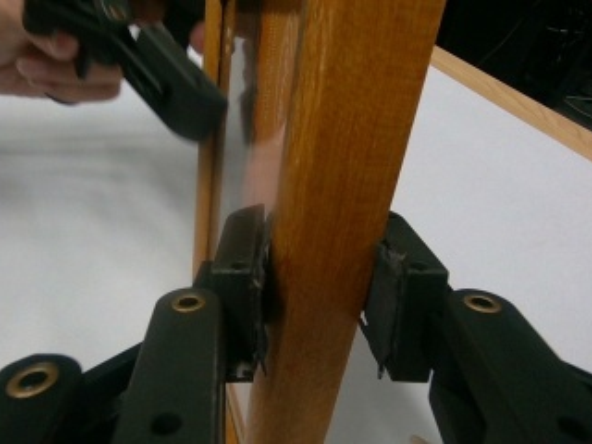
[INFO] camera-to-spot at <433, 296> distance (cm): 7.5
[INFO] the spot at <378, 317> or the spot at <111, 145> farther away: spot at <111, 145>
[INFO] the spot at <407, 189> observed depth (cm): 31.4
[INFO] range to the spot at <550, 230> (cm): 29.8
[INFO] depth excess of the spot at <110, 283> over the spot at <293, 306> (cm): 14.5
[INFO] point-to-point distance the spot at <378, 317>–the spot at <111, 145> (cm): 30.2
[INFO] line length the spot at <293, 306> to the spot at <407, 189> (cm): 24.8
